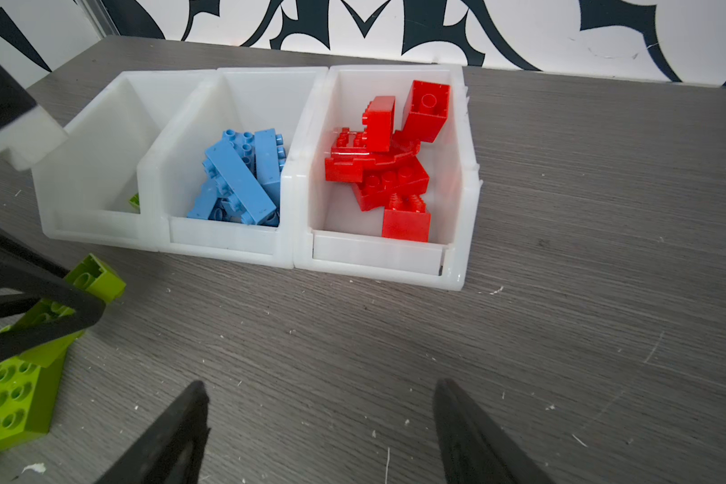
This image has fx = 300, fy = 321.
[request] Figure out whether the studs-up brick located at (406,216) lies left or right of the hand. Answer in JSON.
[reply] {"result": "right"}
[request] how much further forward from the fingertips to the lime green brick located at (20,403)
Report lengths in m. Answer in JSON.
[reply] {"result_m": 0.070}
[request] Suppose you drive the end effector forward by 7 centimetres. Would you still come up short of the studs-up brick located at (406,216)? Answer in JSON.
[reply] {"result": true}
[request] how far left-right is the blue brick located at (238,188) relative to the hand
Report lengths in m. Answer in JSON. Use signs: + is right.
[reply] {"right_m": -0.064}
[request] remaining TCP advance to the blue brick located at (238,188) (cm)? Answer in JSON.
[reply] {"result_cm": 16.2}
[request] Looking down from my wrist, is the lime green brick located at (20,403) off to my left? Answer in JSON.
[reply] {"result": true}
